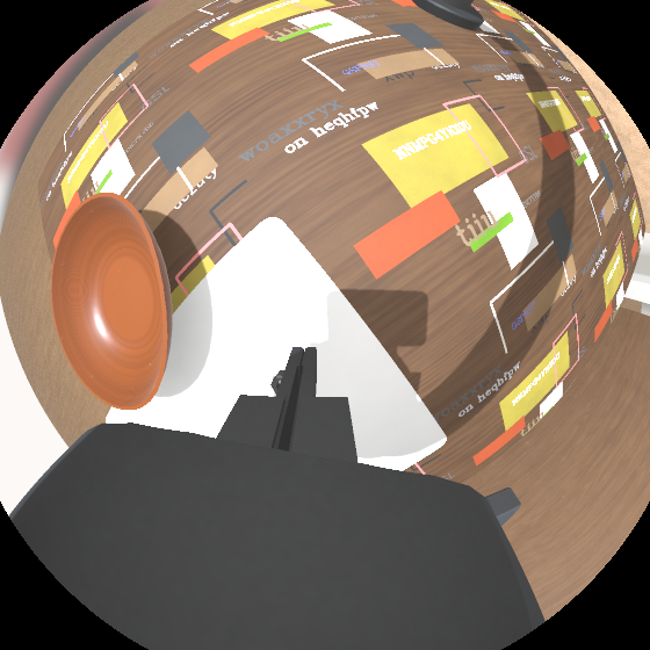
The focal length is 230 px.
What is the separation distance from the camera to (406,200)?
0.406 feet

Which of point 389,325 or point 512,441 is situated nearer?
point 389,325

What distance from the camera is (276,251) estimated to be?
0.432ft

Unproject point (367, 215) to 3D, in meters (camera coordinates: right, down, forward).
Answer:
(0.026, -0.066, 0.127)

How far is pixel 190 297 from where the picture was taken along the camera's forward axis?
13.8 cm

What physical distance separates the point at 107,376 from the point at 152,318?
72 millimetres

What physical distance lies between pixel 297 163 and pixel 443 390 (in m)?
0.191

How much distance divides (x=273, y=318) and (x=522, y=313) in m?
0.199

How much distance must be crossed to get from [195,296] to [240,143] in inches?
4.29

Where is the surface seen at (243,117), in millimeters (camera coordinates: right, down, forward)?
(-57, -143, 106)

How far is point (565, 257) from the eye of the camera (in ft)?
0.422

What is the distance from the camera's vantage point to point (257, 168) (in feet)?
0.386

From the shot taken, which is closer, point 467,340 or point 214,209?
point 214,209

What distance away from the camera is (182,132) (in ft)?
0.346

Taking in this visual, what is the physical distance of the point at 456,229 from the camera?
128 mm

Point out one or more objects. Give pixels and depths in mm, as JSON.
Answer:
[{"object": "bowl", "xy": [113, 301], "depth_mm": 133}]

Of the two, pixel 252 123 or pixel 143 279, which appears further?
pixel 143 279

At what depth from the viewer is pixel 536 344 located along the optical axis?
0.150 m
